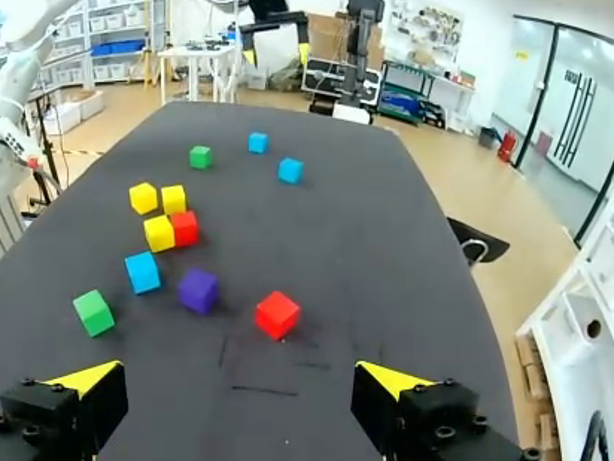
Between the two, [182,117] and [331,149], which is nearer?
[331,149]

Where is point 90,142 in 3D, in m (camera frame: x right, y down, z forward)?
(-1.880, -0.842, 2.249)

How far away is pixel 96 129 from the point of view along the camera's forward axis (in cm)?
250.0

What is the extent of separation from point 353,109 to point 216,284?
8.607 feet

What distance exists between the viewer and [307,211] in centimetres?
47.3

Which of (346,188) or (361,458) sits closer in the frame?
(361,458)

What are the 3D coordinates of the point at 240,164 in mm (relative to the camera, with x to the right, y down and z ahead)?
(-118, -121, 561)

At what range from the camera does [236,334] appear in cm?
28.6

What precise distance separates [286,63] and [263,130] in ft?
11.975

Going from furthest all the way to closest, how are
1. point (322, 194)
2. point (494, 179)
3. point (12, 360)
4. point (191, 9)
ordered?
point (191, 9) → point (494, 179) → point (322, 194) → point (12, 360)

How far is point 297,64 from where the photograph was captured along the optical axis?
3766mm

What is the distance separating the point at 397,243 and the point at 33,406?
0.448 meters

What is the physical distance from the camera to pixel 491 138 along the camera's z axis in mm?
4022

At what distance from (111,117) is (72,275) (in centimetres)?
331.9

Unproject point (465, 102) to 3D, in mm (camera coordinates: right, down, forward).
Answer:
(2499, -1970, 4122)

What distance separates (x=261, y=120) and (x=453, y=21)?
14.808 feet

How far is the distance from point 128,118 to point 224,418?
10.953ft

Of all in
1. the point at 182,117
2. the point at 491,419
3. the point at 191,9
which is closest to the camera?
the point at 491,419

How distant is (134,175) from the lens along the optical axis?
48.6cm

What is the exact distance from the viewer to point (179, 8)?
3.393 m

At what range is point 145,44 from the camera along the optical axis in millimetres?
3516

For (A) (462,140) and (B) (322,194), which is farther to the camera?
(A) (462,140)

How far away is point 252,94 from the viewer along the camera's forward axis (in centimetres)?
366.1
